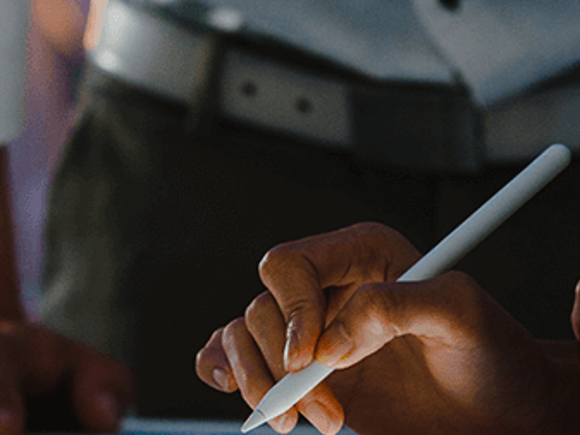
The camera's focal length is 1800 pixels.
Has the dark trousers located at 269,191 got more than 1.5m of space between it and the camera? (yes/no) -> no
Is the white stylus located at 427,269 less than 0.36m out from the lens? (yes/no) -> no
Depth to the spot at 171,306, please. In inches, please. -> 42.5in
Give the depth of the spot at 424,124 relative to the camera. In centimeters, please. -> 100.2cm
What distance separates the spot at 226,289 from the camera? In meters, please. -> 1.073m
